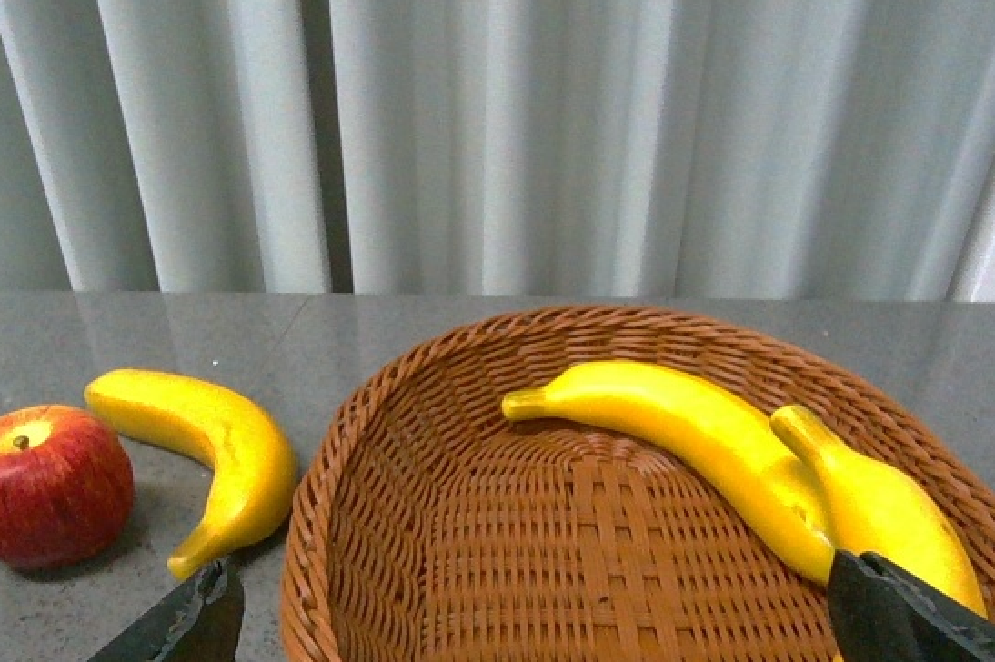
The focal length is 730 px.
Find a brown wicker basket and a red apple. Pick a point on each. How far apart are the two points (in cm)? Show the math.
Brown wicker basket: at (544, 639), depth ≈ 28.0 cm
Red apple: at (39, 484), depth ≈ 30.0 cm
Offset in the image plane ≈ 21.6 cm
Depth offset = 30.0 - 28.0 = 2.0 cm
Straight-line distance = sqrt(offset in the image plane^2 + depth offset^2) = sqrt(21.6^2 + 2.0^2) = 21.7 cm
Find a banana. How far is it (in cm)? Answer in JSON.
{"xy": [195, 419], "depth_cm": 38.2}
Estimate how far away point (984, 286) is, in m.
0.609
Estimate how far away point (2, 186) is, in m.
0.624
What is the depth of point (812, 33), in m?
0.531
